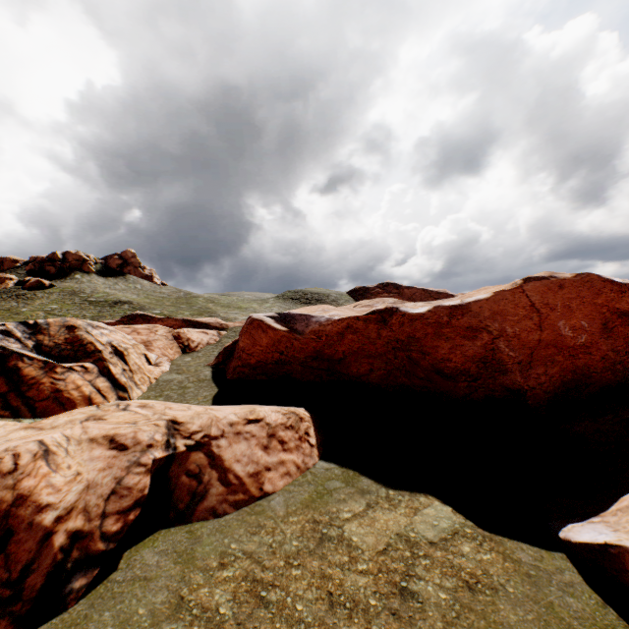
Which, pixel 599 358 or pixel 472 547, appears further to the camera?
pixel 599 358

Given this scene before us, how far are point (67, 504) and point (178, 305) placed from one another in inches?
2023

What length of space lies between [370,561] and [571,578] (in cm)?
630

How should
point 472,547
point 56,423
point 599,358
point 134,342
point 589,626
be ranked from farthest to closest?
point 134,342
point 599,358
point 56,423
point 472,547
point 589,626

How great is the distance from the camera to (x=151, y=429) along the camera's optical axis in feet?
41.7

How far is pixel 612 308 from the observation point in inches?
800

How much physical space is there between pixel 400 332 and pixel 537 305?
838 centimetres

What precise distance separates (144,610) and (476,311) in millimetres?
19746

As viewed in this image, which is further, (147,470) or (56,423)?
(56,423)

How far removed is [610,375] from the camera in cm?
2075

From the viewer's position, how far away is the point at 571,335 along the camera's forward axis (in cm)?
1973

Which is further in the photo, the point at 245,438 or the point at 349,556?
the point at 245,438

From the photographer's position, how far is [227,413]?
15.5m

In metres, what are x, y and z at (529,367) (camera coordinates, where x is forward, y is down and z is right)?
(20.08, 3.36, 13.71)

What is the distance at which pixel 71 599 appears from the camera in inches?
337

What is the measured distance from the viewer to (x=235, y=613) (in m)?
8.73

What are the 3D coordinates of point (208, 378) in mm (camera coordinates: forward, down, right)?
(26438, 5411, -8881)

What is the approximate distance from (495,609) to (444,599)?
138 cm

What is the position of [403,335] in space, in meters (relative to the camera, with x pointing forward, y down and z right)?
(21.56, 1.45, 6.10)

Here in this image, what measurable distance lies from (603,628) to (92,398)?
2432 centimetres

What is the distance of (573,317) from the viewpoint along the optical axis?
19688 millimetres

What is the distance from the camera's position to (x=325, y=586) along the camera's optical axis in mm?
9633

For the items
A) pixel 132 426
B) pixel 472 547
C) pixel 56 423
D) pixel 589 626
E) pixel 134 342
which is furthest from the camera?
pixel 134 342
